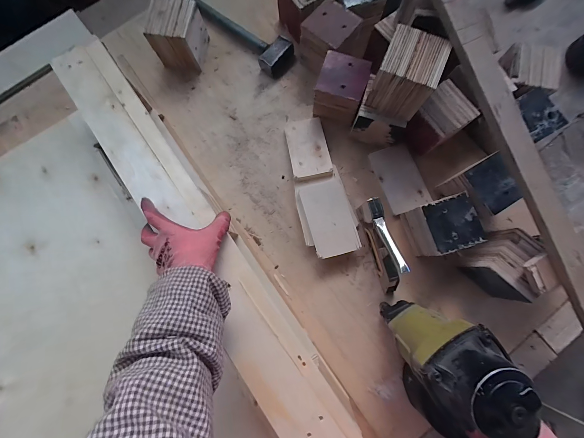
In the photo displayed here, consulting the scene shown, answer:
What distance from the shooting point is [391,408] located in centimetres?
47.5

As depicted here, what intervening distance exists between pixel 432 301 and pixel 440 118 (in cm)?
34.6

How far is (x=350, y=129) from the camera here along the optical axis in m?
0.538

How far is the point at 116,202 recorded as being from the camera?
1.646ft

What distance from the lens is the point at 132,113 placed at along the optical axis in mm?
424

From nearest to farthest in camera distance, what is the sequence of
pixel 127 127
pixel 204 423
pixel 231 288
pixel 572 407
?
1. pixel 204 423
2. pixel 231 288
3. pixel 127 127
4. pixel 572 407

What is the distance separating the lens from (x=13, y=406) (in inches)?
17.41

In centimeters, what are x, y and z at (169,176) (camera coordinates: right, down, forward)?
(-19.3, -6.7, 40.6)

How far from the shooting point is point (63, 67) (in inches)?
17.27

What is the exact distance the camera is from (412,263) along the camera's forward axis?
1.673 feet

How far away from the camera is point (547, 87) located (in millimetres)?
482

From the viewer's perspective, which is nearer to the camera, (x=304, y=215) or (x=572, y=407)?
(x=304, y=215)

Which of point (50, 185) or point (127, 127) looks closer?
point (127, 127)

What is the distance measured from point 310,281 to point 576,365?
125.5 centimetres

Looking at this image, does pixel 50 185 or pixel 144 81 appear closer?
pixel 50 185

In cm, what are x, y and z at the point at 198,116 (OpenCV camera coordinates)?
(-21.2, -23.2, 58.2)

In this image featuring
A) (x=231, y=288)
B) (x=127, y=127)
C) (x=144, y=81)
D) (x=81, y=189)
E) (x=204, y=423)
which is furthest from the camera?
(x=144, y=81)

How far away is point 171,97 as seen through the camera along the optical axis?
1.930 feet

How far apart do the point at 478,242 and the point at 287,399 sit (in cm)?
38.8

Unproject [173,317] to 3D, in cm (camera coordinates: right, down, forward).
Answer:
(-11.7, 9.8, 25.4)

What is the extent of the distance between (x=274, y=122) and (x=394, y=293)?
1.451 ft

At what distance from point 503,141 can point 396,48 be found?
21.5 centimetres

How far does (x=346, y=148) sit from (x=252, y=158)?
0.672 ft
